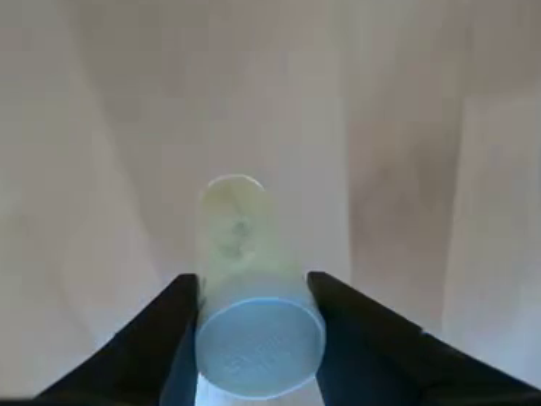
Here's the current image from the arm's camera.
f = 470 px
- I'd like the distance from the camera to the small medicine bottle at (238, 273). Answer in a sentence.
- The picture puts the small medicine bottle at (238, 273) at a depth of 9.4cm.
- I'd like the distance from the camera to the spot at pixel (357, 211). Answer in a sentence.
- The picture puts the spot at pixel (357, 211) at a depth of 21.8cm.
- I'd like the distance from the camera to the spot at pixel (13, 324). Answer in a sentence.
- The picture puts the spot at pixel (13, 324) at a depth of 22.8cm.
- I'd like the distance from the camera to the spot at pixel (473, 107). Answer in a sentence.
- The picture puts the spot at pixel (473, 107) at a depth of 19.8cm.
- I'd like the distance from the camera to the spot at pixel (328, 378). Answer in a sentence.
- The picture puts the spot at pixel (328, 378) at a depth of 9.2cm.
